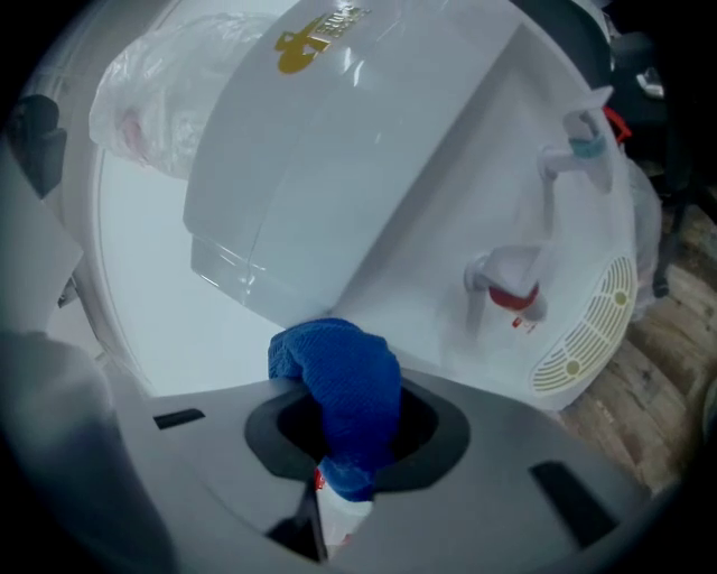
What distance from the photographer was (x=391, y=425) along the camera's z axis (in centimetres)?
6.2

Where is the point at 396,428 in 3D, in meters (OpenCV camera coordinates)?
(0.016, 0.066, 0.063)

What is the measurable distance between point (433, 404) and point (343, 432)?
0.04 meters

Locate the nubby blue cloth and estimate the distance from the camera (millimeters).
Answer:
(342, 382), 66 millimeters

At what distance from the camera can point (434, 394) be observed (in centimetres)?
6.7

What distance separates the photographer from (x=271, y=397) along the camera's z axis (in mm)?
61

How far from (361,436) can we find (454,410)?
0.04 metres

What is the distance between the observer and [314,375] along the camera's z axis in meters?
0.07

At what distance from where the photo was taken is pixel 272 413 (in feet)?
0.17

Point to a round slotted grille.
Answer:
[588, 338]

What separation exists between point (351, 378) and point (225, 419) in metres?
0.05

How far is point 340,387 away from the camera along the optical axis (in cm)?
6.5

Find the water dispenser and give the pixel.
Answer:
(426, 192)

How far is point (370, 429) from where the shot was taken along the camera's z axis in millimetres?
58

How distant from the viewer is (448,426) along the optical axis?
45 mm

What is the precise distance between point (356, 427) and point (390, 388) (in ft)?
0.07

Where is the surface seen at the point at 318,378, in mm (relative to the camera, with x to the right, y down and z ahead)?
(-19, 42, 69)
